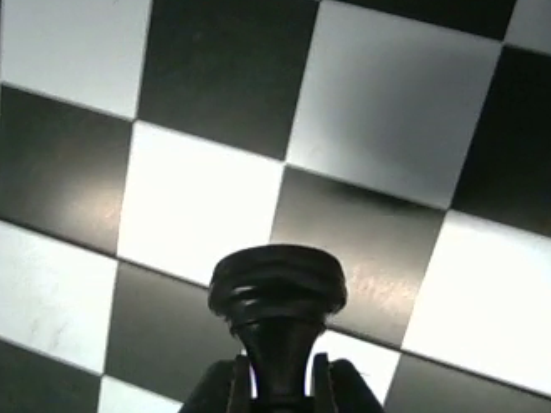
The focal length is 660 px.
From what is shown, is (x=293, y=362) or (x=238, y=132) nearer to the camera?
(x=293, y=362)

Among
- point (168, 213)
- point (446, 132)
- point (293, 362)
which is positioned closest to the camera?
point (293, 362)

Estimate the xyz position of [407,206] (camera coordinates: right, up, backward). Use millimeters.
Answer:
(25, 0, -123)

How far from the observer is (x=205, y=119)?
0.415ft

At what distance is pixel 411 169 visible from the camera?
0.394 ft

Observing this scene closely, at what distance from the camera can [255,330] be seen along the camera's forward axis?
0.307 feet

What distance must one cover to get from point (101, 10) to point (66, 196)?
0.136ft

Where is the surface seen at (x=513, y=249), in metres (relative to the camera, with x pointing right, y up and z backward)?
(0.044, -0.008, -0.121)

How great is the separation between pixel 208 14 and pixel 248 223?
42 mm

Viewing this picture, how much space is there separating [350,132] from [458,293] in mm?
38

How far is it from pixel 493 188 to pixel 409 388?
0.155 feet

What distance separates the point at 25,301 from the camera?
0.155 m

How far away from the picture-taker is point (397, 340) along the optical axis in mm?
134

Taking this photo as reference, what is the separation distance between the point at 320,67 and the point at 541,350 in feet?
0.226

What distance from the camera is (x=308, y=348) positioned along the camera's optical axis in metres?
0.095

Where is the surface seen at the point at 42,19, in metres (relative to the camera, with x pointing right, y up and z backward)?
(-0.046, 0.037, -0.127)

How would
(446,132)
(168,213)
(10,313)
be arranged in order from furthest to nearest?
(10,313) > (168,213) > (446,132)

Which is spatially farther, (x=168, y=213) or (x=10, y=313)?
(x=10, y=313)

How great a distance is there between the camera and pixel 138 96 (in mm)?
128

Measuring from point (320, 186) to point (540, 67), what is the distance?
0.044 meters

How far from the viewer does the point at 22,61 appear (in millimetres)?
132

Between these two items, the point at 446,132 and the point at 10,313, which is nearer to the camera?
the point at 446,132

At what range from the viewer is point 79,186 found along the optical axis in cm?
13.9
